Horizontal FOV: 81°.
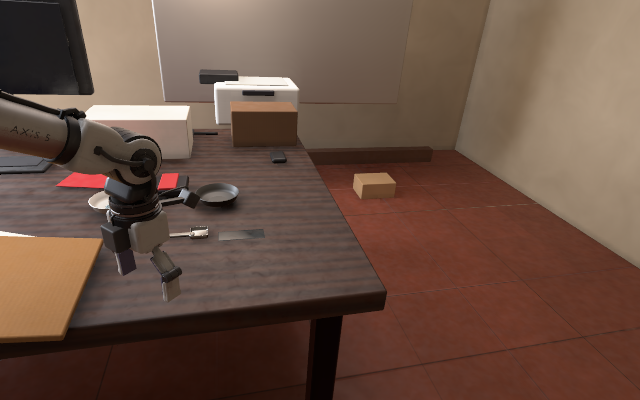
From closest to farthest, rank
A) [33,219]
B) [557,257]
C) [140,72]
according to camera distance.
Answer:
[33,219]
[557,257]
[140,72]

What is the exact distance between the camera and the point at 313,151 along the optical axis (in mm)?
3677

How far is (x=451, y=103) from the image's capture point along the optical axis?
4158 millimetres

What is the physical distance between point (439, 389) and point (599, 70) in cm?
252.5

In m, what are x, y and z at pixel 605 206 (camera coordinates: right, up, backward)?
(2.041, -0.046, -2.704)

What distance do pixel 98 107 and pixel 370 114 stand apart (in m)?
2.80

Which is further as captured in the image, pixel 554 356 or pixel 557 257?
pixel 557 257

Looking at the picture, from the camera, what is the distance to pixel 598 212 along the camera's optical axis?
2.76 m

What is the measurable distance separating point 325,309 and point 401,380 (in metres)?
0.90

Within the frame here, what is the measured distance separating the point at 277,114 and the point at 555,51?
8.338ft

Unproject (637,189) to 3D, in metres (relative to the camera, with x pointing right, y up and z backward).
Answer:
(2.087, 0.069, -2.487)

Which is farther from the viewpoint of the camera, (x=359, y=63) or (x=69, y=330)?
(x=359, y=63)

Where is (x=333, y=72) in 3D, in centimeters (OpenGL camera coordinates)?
(9.7, 91.2, -270.5)

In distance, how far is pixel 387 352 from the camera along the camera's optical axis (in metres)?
1.76

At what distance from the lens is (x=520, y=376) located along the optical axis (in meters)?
1.69

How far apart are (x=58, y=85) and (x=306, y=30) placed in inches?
59.43

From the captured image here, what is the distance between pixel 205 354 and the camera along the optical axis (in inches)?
66.23

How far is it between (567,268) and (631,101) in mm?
1184

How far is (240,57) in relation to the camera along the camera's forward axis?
8.256 ft

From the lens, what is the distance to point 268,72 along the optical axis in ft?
8.54

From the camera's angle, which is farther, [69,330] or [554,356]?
[554,356]

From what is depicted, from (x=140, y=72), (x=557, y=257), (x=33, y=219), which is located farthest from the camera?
(x=140, y=72)

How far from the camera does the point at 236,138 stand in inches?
72.71
